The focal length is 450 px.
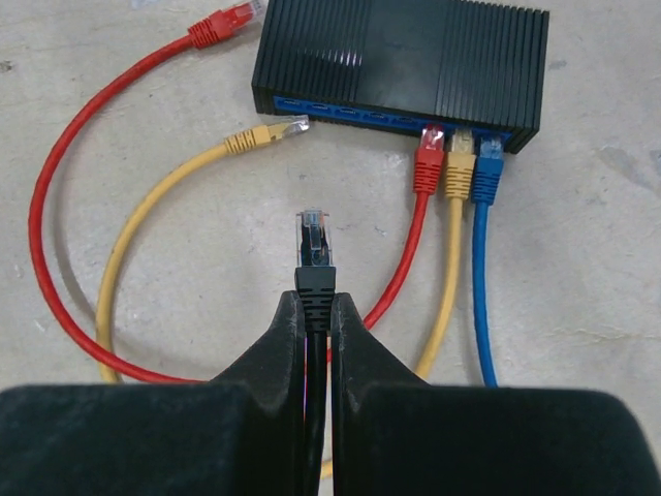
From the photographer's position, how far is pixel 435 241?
9.07 inches

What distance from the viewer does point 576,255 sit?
0.230m

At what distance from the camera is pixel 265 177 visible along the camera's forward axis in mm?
234

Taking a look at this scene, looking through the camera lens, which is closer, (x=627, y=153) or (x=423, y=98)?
(x=423, y=98)

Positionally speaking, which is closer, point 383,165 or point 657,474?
point 657,474

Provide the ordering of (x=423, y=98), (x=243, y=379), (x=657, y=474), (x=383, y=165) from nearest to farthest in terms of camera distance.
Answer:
(x=657, y=474) < (x=243, y=379) < (x=423, y=98) < (x=383, y=165)

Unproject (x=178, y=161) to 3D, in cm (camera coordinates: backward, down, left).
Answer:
(-23.5, -4.5, 8.0)

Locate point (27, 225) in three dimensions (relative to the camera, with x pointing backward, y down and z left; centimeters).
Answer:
(-22.7, -1.1, 15.6)

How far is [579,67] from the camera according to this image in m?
0.249

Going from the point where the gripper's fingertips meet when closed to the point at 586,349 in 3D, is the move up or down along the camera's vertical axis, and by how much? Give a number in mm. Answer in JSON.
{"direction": "down", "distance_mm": 22}

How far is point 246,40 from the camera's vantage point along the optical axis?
0.813ft

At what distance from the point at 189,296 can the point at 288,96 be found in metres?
0.110

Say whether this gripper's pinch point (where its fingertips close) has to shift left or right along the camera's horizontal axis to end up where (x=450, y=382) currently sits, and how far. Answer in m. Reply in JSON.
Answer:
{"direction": "right", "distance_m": 0.062}

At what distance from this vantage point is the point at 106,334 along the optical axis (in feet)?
0.706

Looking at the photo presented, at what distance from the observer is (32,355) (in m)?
0.216

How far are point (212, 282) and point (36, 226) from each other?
0.290ft

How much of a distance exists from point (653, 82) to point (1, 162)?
35.6cm

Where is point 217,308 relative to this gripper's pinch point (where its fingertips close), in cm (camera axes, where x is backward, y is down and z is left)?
(-7.4, 0.2, 5.2)

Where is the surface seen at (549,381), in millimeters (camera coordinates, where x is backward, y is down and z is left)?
(-219, 65, -107)

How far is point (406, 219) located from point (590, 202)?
0.098 metres

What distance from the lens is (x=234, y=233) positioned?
229 millimetres

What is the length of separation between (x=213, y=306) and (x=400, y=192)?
11.1cm

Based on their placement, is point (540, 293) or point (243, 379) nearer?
point (243, 379)

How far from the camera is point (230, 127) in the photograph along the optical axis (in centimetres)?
23.9

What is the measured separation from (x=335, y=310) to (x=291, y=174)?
0.417 feet

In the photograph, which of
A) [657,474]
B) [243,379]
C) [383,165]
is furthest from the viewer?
[383,165]

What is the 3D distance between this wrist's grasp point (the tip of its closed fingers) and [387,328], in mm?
82
